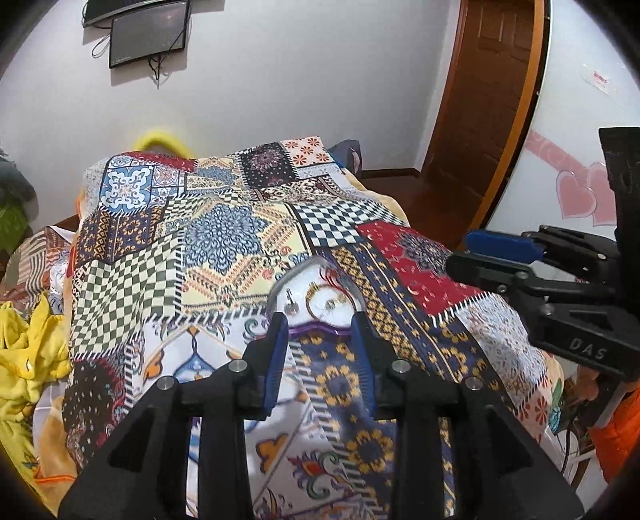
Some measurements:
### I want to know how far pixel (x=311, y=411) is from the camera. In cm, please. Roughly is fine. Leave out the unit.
19

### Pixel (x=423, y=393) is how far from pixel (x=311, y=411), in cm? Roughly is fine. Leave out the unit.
16

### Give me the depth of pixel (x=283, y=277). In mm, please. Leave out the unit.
262

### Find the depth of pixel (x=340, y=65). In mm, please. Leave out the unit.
1149

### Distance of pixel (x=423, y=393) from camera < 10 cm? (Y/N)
Y

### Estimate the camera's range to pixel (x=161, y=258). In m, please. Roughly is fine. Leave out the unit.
0.29

